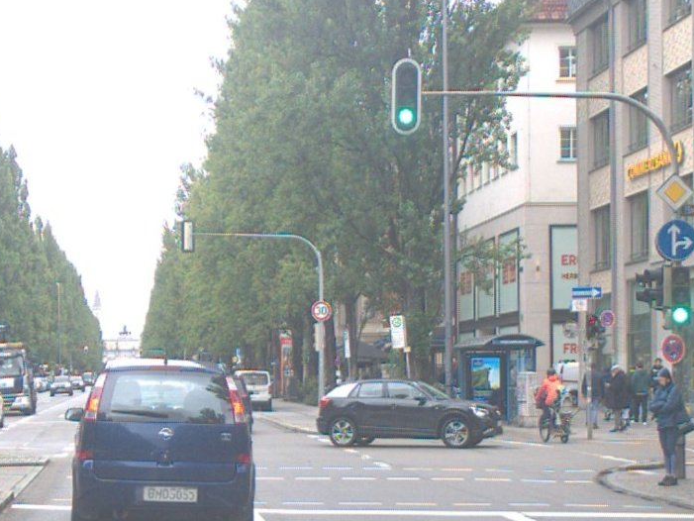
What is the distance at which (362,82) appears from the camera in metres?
60.9

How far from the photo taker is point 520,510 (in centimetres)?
1864

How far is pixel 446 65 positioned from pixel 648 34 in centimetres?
744

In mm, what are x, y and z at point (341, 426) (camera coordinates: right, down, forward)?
(-143, 3631, 36800)

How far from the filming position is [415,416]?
119 ft

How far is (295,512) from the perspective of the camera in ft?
58.8

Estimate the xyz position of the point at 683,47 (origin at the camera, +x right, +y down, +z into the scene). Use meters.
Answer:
(10.55, -6.37, 52.84)

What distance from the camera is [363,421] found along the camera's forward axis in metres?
36.6

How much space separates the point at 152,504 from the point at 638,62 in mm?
46113

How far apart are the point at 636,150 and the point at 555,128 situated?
52.5ft

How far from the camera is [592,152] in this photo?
62.9m

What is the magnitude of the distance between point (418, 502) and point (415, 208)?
127ft

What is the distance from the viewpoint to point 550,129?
7296 cm

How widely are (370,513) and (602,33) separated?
4766 cm

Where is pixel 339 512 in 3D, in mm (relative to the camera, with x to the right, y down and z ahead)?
(-91, 2694, 17910)

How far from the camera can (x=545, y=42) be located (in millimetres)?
73171

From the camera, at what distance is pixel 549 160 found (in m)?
72.9

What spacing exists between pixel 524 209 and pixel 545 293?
371 centimetres
